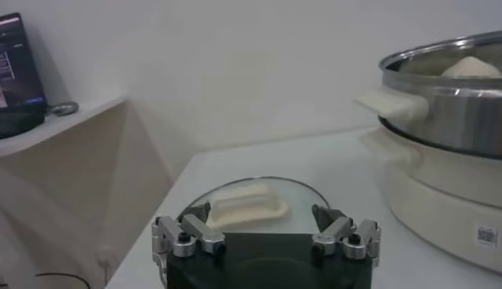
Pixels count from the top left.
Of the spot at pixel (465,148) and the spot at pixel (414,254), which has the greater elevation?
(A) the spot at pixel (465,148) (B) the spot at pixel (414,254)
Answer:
(A) the spot at pixel (465,148)
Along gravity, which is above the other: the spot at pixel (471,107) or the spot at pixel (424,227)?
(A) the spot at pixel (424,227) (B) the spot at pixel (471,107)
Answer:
(B) the spot at pixel (471,107)
